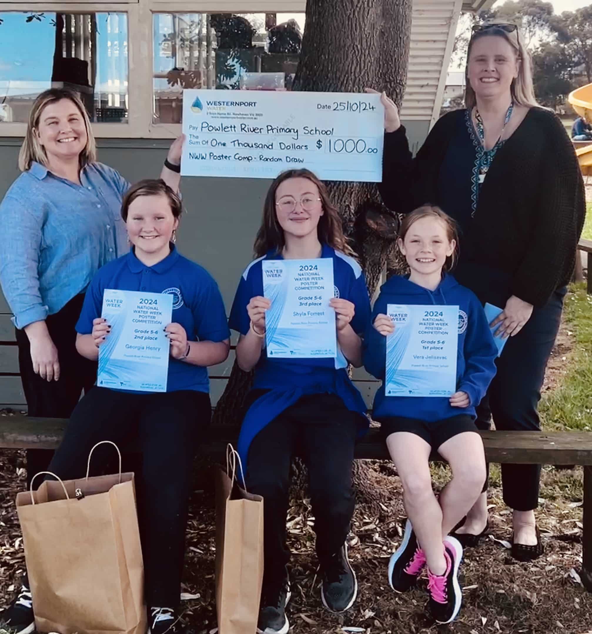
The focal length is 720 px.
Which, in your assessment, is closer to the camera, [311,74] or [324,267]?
[324,267]

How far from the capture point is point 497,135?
2.75 meters

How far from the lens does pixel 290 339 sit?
2.61 metres

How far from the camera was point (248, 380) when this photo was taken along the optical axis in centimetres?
337

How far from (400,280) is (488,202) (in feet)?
1.46

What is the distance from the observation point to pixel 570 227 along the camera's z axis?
2650 mm

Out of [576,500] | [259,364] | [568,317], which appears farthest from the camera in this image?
[568,317]

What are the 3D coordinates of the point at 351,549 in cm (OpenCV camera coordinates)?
(24, 102, 316)

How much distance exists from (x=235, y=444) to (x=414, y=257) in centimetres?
98

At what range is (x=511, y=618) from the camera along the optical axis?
2.66m

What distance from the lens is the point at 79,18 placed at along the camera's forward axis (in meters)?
4.57

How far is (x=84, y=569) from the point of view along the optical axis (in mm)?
2264

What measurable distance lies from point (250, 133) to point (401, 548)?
177 cm

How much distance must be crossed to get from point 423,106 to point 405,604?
3118 mm

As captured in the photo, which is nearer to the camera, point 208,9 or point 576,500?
point 576,500

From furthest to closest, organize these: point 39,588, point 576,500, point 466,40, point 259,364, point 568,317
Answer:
point 568,317
point 466,40
point 576,500
point 259,364
point 39,588

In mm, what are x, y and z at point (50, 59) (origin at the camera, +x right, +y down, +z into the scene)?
(-1579, -1656, 4629)

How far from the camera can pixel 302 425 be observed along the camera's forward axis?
8.60 feet

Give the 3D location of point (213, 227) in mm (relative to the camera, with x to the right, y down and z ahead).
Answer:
(-552, -596, 4824)

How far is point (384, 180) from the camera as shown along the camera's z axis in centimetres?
305

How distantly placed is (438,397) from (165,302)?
1.04m

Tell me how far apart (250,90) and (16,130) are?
85.6 inches

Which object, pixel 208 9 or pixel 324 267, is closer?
pixel 324 267
